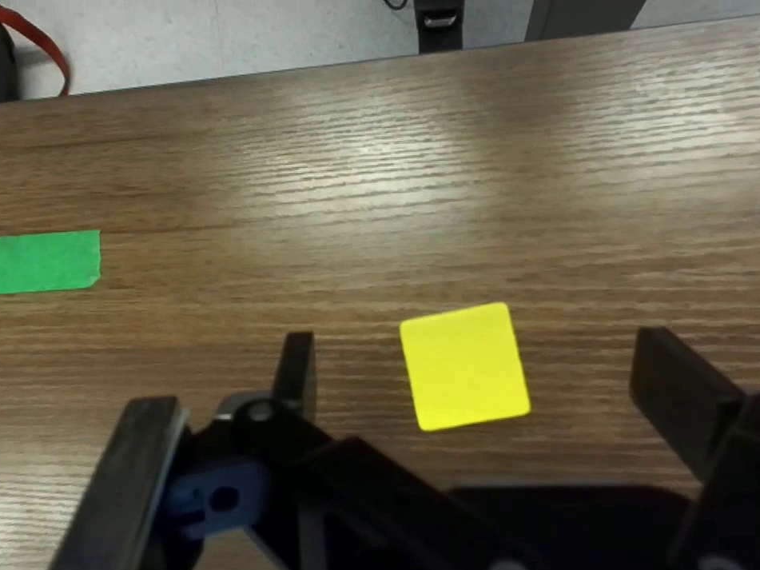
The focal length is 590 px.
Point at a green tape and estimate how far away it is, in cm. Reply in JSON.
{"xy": [36, 262], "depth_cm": 25.0}
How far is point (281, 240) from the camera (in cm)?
23.5
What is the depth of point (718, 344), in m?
0.21
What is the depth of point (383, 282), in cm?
22.8
